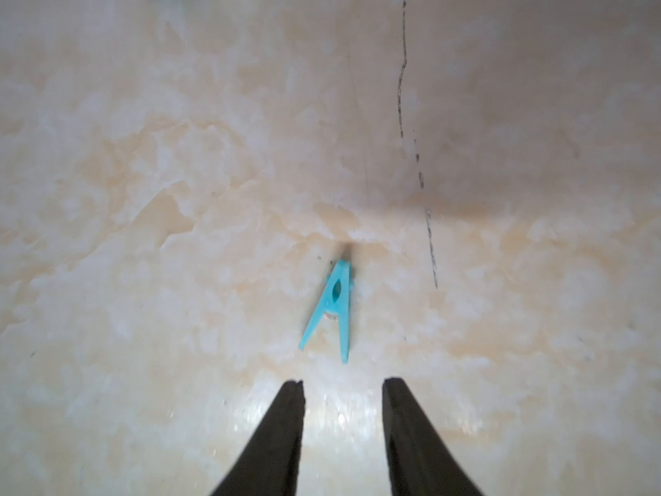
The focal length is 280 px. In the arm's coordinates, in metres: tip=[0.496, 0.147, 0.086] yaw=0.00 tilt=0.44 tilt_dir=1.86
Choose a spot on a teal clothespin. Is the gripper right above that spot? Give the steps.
Teal clothespin: at (335, 298)
Going straight down, the gripper lands at: (356, 327)
Offset right in the picture ~ -0.012 m
Offset up in the picture ~ 0.019 m
Picture right, in the arm's axes = (cos(yaw), sin(yaw)) = (cos(0.00), sin(0.00)) = (1.000, 0.000)
Picture up, in the arm's axes = (-sin(yaw), cos(yaw)) = (0.000, 1.000)
Move = offset right * picture right + offset up * picture up = -0.012 * (1.000, 0.000) + 0.019 * (0.000, 1.000) = (-0.012, 0.019) m
New position = tip + move = (0.496, 0.147) + (-0.012, 0.019) = (0.484, 0.166) m
Distance to move = sqrt((-0.012)**2 + 0.019**2) = 0.022 m
Lined up (within 0.02 m)? 0.022 >= 0.02, so no
